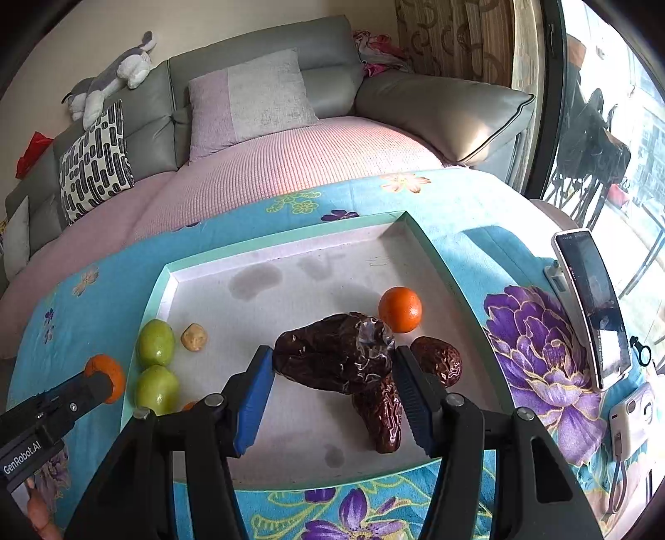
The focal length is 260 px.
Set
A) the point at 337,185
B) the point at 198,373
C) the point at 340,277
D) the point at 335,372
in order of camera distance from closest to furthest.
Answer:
the point at 335,372 → the point at 198,373 → the point at 340,277 → the point at 337,185

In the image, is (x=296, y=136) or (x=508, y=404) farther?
(x=296, y=136)

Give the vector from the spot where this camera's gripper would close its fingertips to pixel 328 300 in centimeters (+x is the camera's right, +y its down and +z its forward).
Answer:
(-0.4, -2.3, 10.0)

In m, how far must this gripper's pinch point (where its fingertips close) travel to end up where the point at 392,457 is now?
0.09

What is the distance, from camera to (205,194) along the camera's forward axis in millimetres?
431

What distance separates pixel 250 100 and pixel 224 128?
0.372 ft

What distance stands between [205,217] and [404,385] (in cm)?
43.1

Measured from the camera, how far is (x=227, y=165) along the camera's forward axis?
0.50 m

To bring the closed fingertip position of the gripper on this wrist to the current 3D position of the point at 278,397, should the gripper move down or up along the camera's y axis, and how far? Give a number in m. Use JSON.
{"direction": "down", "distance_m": 0.047}

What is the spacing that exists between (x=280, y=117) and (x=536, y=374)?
0.77m

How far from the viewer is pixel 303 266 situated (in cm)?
26.3

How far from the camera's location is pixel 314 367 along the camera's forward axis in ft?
0.34

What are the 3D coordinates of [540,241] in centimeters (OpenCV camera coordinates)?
(27.2, -5.7, 24.5)

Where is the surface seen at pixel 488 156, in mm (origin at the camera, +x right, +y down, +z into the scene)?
(343, -280, 423)

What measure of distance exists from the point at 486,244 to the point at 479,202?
0.10 m

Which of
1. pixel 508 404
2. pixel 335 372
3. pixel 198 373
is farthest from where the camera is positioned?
pixel 198 373

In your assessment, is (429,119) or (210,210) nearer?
(210,210)

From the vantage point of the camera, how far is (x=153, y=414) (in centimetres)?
6.2

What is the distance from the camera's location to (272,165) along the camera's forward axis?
45.2cm

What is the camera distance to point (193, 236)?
1.093 ft

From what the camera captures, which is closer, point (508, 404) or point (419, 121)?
point (508, 404)

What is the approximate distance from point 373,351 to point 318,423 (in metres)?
0.10

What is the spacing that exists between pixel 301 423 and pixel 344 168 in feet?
1.35

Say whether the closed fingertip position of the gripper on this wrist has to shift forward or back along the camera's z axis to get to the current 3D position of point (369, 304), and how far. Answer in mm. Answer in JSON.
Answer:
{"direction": "forward", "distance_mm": 92}

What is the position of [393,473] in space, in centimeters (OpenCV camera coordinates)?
(3.5, 10.4, 11.0)

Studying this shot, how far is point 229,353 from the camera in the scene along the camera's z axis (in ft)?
0.67

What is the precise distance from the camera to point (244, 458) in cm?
14.4
